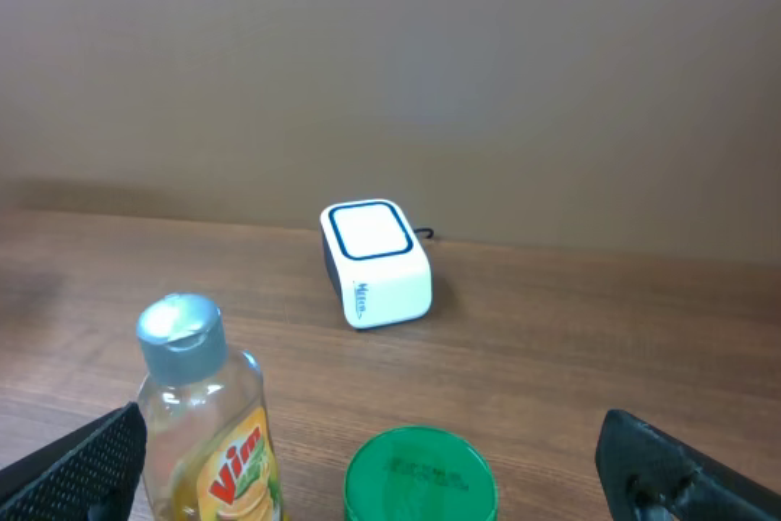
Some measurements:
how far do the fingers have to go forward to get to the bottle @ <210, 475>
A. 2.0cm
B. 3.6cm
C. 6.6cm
C
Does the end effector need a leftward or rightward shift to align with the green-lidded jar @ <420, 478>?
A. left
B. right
B
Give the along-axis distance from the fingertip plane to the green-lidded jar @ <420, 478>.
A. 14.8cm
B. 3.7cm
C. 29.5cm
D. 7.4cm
D
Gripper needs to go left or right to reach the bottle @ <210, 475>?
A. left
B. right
A
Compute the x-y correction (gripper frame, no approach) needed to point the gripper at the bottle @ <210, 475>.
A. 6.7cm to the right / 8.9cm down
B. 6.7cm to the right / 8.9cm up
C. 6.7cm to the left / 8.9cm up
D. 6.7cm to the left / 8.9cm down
D
